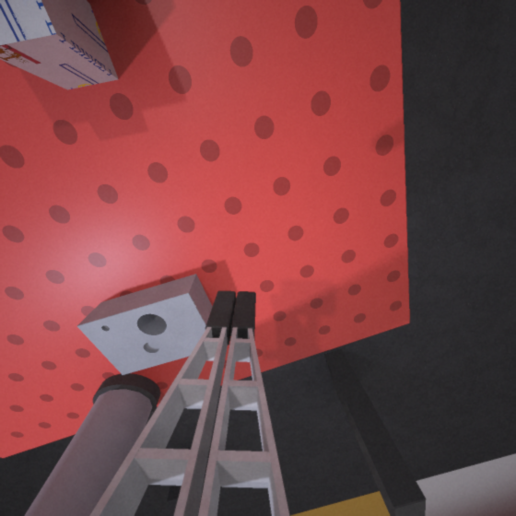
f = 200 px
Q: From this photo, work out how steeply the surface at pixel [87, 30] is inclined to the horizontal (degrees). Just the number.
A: 90
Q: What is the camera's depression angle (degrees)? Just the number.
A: 65
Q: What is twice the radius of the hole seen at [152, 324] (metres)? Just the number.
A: 0.030
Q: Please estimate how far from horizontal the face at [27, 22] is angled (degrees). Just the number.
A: 0
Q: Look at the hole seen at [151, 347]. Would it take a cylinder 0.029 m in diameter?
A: no
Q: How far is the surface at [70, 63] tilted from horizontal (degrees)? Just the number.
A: 90
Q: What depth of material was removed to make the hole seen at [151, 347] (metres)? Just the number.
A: 0.004
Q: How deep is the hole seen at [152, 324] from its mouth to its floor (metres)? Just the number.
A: 0.023
